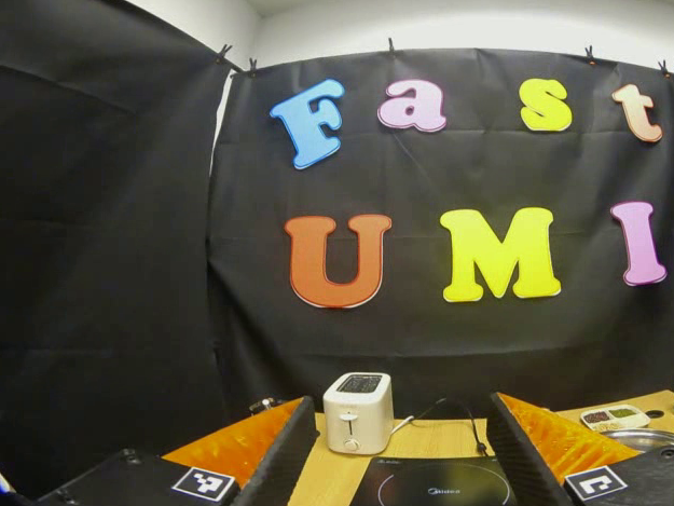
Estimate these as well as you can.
Prompt: Camera distance of the surface at (126,238)? Report lengths in centimeters.
Response: 77.0

Prompt: What is the true 3D distance from the surface at (126,238) to the surface at (407,235)? Report lengths in centimeters.
Response: 76.9

Prompt: How far is the surface at (429,95) to the surface at (656,65)? Report lengths in centimeters.
Response: 127.2

Prompt: What is the depth value of the surface at (656,65)? Report lengths in centimeters.
Response: 86.1

